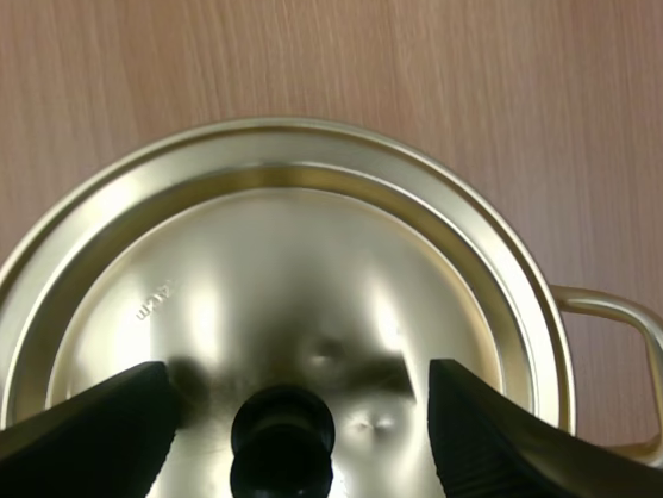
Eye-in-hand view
[request] What's the range from the camera to the black knob seen at (282, 454)?
[reply] Approx. 108 mm.
[request] Let me check the distance from the black knob seen at (282, 454) to the lid seen at (269, 261).
[reply] Approx. 52 mm.
[request] Depth comparison between the point at (110, 456) and the handle seen at (657, 356): which is farther?
[reply] The handle seen at (657, 356).
[request] From this vantage point, how far off is the lid seen at (269, 261)?
[reply] Approx. 133 mm.
